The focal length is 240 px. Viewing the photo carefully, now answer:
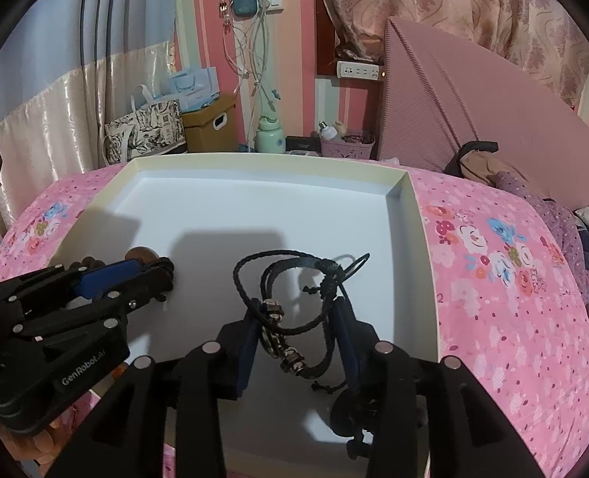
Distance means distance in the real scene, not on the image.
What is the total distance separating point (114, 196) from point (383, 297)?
0.307m

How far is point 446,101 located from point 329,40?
1.440ft

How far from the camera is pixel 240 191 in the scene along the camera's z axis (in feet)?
0.768

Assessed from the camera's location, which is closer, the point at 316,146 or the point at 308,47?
the point at 308,47

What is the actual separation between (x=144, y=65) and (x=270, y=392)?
1051mm

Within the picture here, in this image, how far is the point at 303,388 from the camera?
117 millimetres

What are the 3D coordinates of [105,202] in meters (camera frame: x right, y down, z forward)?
(-0.224, -0.044, 0.212)

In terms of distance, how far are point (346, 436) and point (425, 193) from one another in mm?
233

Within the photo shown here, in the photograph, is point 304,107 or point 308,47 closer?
point 308,47

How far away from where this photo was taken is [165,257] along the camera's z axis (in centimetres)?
16.7

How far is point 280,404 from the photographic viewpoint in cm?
11.0

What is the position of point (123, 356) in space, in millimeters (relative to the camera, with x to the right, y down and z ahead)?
(-72, 49, 71)

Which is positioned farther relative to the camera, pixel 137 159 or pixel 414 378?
pixel 137 159

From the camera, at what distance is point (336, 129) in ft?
2.613

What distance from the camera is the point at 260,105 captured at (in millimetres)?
800

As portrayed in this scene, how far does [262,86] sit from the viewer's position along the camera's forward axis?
74.0 centimetres

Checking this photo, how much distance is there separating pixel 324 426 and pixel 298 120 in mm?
929

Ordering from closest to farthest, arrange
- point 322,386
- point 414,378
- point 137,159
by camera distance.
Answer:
point 414,378 < point 322,386 < point 137,159

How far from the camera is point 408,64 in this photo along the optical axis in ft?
1.698

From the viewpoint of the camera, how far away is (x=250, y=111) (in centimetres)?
82.6

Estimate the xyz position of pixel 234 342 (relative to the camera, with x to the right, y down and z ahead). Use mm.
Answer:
(-23, 40, 83)

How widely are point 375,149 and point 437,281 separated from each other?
2.373 feet

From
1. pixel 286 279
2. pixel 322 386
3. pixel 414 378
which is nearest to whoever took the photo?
pixel 414 378
